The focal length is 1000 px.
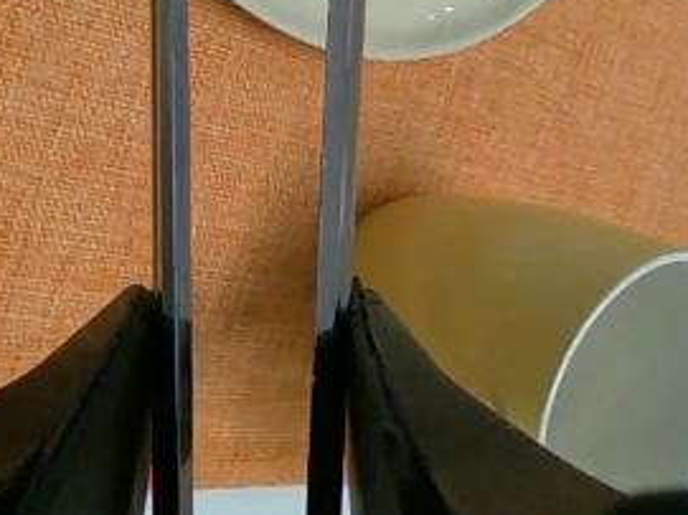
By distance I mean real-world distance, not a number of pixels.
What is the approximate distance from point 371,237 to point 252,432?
0.070 meters

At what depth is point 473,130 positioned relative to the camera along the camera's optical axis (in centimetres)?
32.9

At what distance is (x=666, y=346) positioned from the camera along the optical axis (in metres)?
0.287

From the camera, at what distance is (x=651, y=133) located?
1.230 ft

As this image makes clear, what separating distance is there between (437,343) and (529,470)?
0.575 feet

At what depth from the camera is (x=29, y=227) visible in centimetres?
24.7

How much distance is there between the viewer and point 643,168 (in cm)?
37.7

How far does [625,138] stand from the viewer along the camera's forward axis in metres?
0.369

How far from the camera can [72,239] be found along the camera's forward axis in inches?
10.05

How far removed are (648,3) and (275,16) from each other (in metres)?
0.163

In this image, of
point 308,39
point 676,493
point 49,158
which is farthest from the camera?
point 308,39

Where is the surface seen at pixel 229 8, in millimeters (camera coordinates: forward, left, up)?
(263, 31, 67)

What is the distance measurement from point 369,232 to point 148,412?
17.7 cm

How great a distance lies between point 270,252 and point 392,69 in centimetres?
6.7

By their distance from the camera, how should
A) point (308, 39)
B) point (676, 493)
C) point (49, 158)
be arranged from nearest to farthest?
point (676, 493), point (49, 158), point (308, 39)

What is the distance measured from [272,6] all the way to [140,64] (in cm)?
3.9

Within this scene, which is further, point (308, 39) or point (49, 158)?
point (308, 39)

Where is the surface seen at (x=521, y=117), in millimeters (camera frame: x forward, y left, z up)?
(339, -60, 48)

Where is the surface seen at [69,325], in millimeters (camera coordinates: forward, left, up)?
(262, 73, -18)

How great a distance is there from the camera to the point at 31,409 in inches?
3.75

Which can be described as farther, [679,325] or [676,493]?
[679,325]

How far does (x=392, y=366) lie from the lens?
0.365 ft
